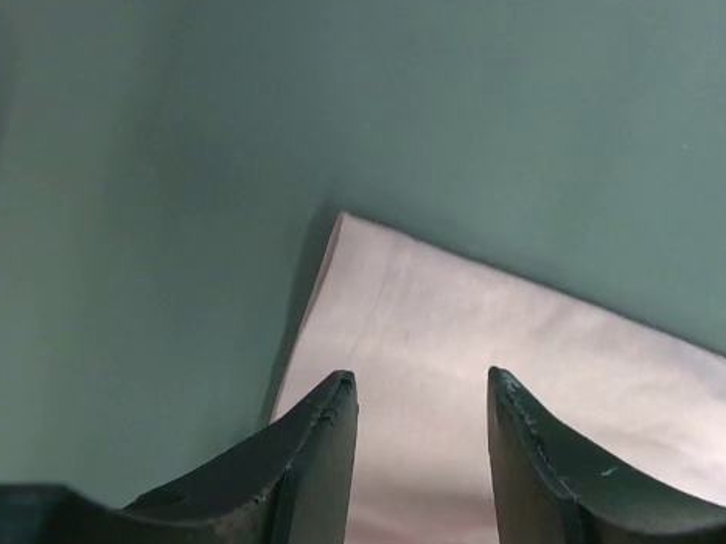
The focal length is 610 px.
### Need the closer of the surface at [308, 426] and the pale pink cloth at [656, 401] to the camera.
The surface at [308, 426]

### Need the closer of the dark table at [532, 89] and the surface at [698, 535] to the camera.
The surface at [698, 535]

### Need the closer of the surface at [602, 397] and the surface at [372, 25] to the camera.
The surface at [372, 25]

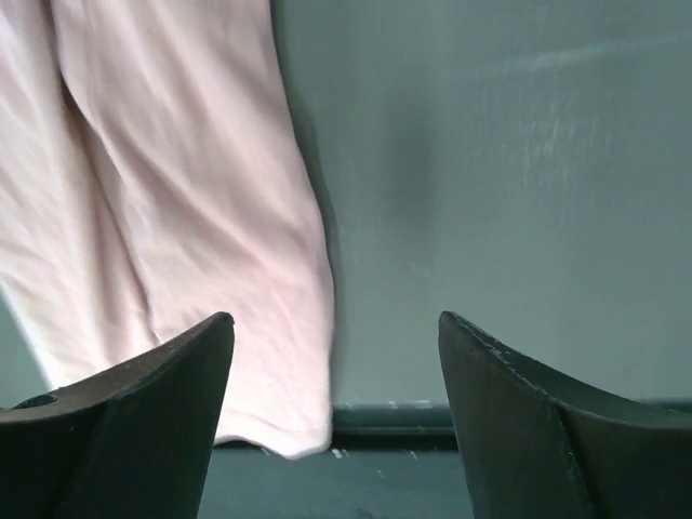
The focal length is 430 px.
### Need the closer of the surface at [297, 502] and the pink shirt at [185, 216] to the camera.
The pink shirt at [185, 216]

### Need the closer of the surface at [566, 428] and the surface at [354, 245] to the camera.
The surface at [566, 428]

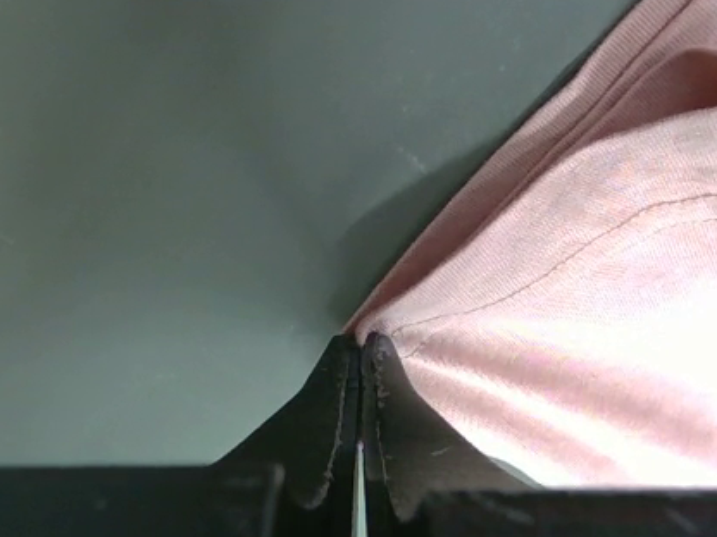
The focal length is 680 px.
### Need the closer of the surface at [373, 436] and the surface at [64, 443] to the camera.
The surface at [373, 436]

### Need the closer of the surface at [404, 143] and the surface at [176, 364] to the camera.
The surface at [404, 143]

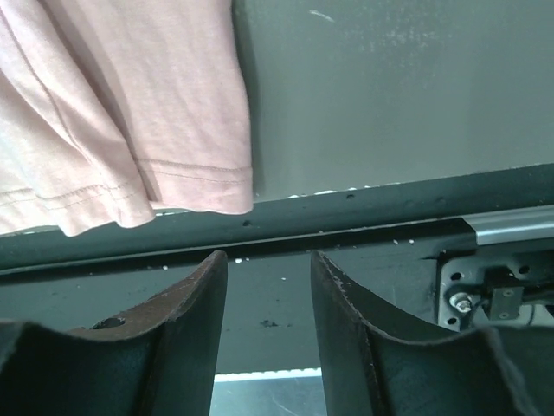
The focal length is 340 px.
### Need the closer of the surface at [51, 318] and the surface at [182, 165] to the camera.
The surface at [182, 165]

